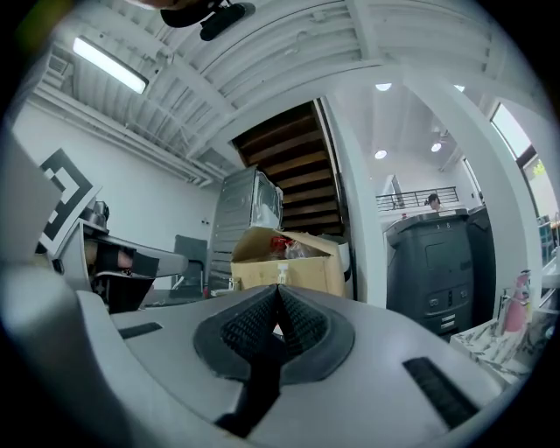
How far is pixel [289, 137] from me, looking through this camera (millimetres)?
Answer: 1611 mm
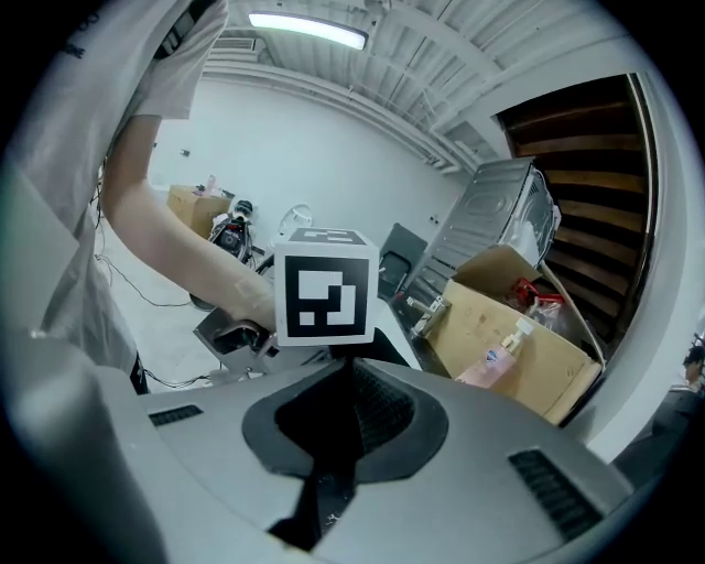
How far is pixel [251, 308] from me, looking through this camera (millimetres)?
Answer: 123 mm
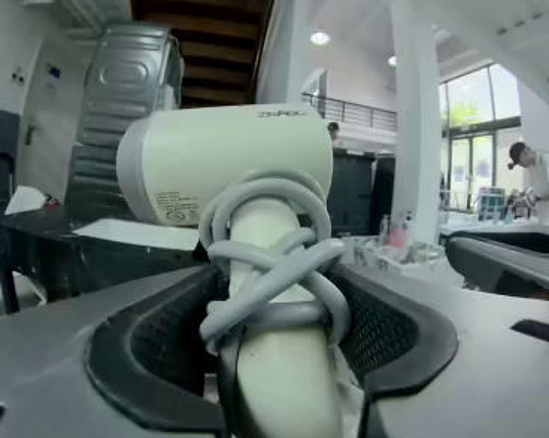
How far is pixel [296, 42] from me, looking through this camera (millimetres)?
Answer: 1129 mm
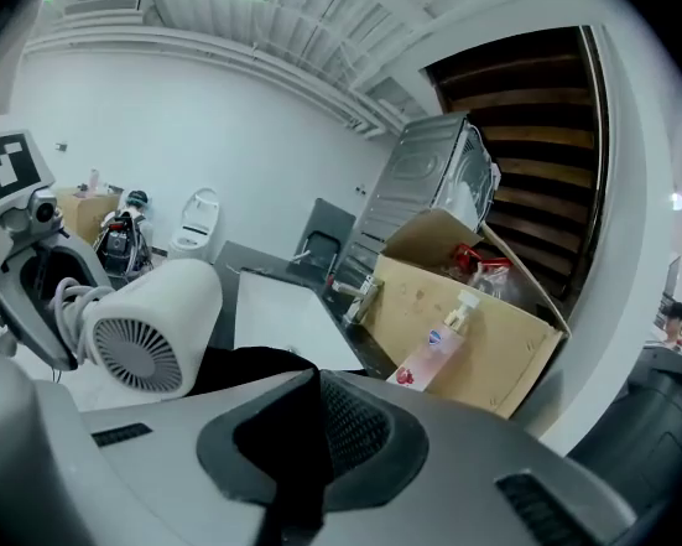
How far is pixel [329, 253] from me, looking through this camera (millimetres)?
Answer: 2609 mm
